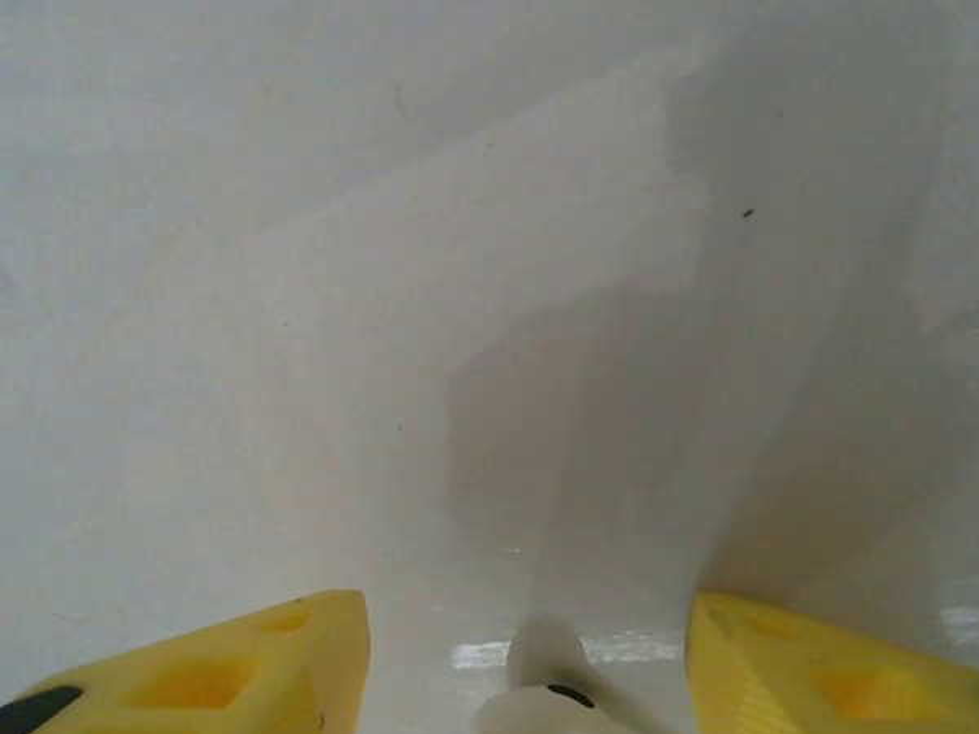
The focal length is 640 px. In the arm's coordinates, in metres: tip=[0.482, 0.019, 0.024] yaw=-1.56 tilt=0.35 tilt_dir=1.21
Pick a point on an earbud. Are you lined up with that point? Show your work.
Earbud: pixel (524, 729)
Where the gripper would land: (541, 594)
Gap right in the picture ≈ 0.002 m
Gap up in the picture ≈ -0.016 m
Picture right, in the arm's axes = (cos(yaw), sin(yaw)) = (cos(-1.56), sin(-1.56)) = (0.011, -1.000)
Picture up, in the arm's axes = (-sin(yaw), cos(yaw)) = (1.000, 0.011)
Move = gap right * picture right + gap up * picture up = 0.002 * (0.011, -1.000) + (-0.016) * (1.000, 0.011) = (-0.016, -0.002) m
New position = tip + move = (0.482, 0.019) + (-0.016, -0.002) = (0.466, 0.017) m
Length of the move = sqrt((-0.016)^2 + (-0.002)^2) = 0.016 m
Lined up (within 0.02 m)? 0.016 < 0.02, so yes
